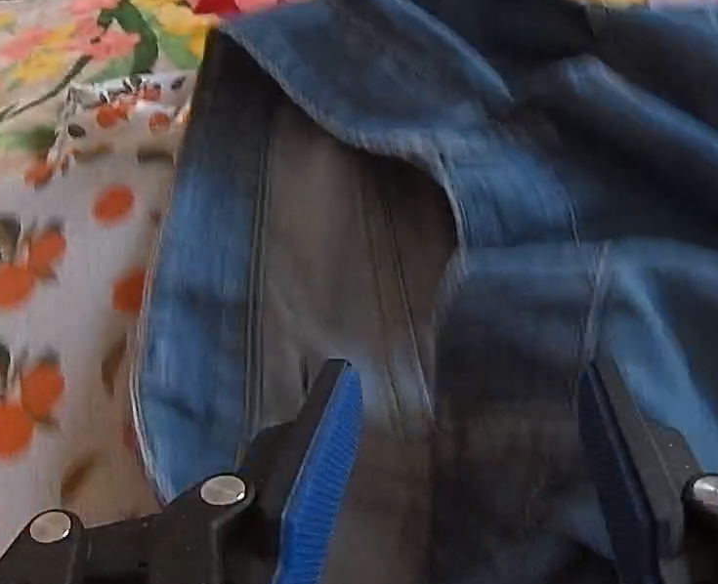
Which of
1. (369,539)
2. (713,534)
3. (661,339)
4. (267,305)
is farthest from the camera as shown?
(267,305)

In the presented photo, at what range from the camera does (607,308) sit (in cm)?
14.1

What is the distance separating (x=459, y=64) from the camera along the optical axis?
8.21 inches

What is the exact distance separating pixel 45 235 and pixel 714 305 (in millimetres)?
253

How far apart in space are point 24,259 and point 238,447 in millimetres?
137

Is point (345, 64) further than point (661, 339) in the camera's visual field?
Yes

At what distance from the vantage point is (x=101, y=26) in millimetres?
710

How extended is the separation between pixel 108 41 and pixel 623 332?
2.463 ft

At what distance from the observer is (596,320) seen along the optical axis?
0.14 meters

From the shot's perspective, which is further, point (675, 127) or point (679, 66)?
point (679, 66)

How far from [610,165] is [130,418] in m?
0.18

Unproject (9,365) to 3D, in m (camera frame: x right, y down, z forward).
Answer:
(-0.138, 0.031, 0.208)

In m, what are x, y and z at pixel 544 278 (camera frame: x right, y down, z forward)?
(0.047, -0.003, 0.149)

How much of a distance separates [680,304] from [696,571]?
98 mm

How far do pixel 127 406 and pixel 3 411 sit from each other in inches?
2.18

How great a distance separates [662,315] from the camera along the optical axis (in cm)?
14.3

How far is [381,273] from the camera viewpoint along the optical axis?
0.20 metres

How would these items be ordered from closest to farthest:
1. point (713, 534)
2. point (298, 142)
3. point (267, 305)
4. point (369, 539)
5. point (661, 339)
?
point (713, 534) → point (661, 339) → point (369, 539) → point (267, 305) → point (298, 142)

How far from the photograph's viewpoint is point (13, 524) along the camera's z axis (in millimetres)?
176

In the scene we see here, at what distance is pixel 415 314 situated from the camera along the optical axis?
188 mm

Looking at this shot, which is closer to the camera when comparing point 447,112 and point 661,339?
point 661,339

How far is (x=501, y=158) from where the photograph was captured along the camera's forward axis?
186 millimetres

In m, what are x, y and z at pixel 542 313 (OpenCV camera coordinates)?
(0.045, 0.006, 0.145)
